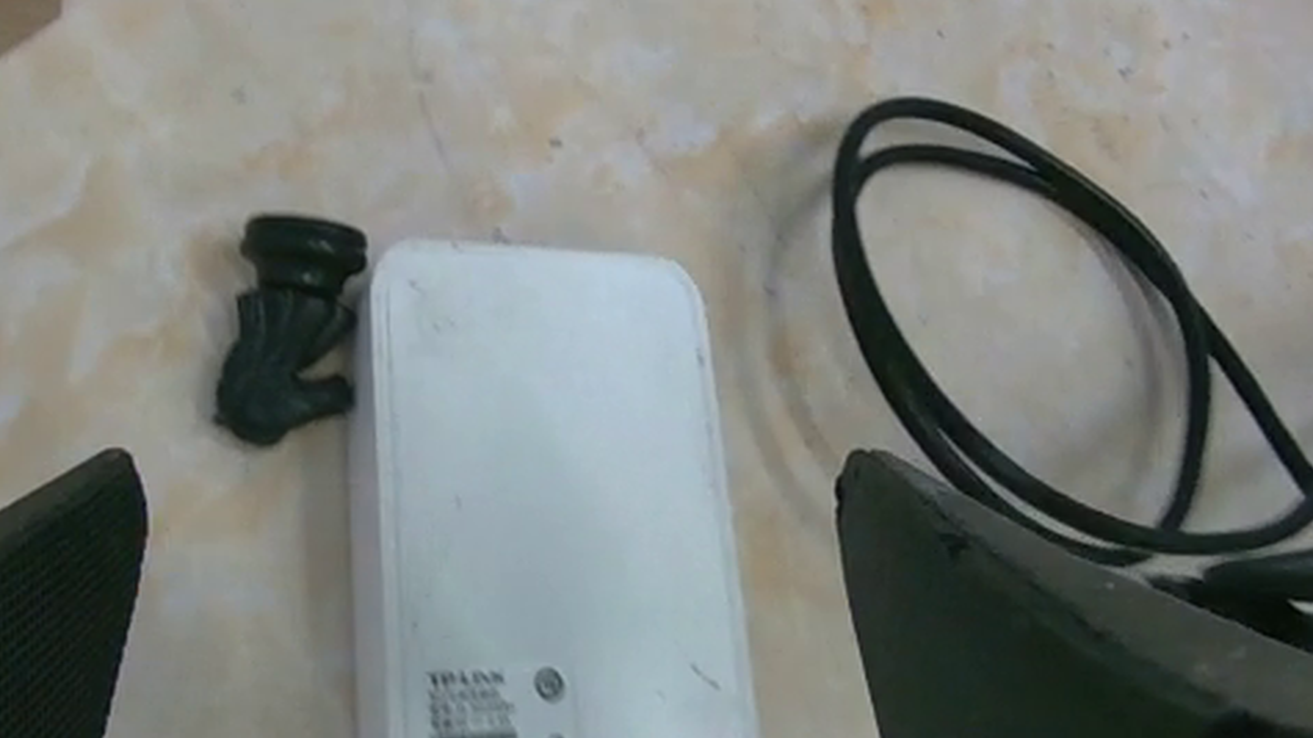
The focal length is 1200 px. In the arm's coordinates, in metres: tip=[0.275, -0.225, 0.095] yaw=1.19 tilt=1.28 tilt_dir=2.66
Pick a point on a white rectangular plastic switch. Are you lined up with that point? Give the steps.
White rectangular plastic switch: at (556, 700)
Where the gripper would land if lowered straight down: (379, 573)
Error right in the picture ≈ 0.033 m
Error up in the picture ≈ -0.019 m
Picture right, in the arm's axes = (cos(yaw), sin(yaw)) = (cos(1.19), sin(1.19)) = (0.372, 0.928)
Picture up, in the arm's axes = (-sin(yaw), cos(yaw)) = (-0.928, 0.372)
Move = error right · picture right + error up · picture up = 0.033 · (0.372, 0.928) + (-0.019) · (-0.928, 0.372) = (0.030, 0.024) m
Target = tip + move = (0.275, -0.225) + (0.030, 0.024) = (0.305, -0.201) m
Distance to move = √(0.030² + 0.024²) = 0.038 m
Lined up (within 0.02 m)? 0.038 ≥ 0.02, so no
